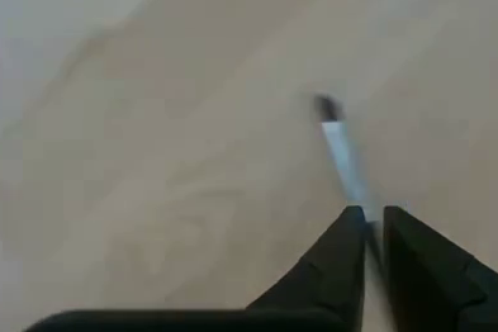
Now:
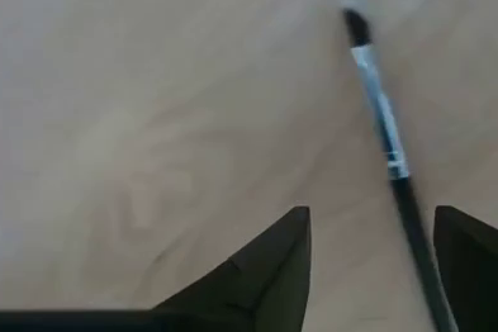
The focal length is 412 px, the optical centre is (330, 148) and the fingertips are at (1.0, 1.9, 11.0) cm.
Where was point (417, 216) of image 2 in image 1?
[378, 252]
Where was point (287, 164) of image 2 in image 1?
[273, 218]
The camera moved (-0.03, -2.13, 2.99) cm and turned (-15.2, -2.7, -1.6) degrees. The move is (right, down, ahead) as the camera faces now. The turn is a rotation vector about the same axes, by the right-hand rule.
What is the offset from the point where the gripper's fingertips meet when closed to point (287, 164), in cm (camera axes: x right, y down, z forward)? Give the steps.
Match in image 1: (273, 218)
Lens distortion: small
Without the rotation = (273, 218) rotated by (15.2, 2.7, 1.6) degrees = (293, 107)
Parallax in y = 107 - 164 = -57 px
Pixels from centre = 107 - 148 = -41 px
Depth = (focal length * move down - pixels from centre * move ahead) / parallax = (412 * (-2.13) - (-41) * 2.99) / (-57) = (-877.56 - (-122.59)) / (-57) = -754.97 / (-57) = 13.2 cm
Right of the camera = (x - centre x) * depth / focal length = (287 - 330) * 13.2 / 412 = -1.4 cm
Down from the camera = (y - centre y) * depth / focal length = (164 - 148) * 13.2 / 412 = 0.5 cm
Offset = (right, down, depth) - fingertips = (-1.4, 0.5, 13.2) - (1.0, 1.9, 11.0) = (-2.4, -1.4, 2.2) cm
Between the fingers? no
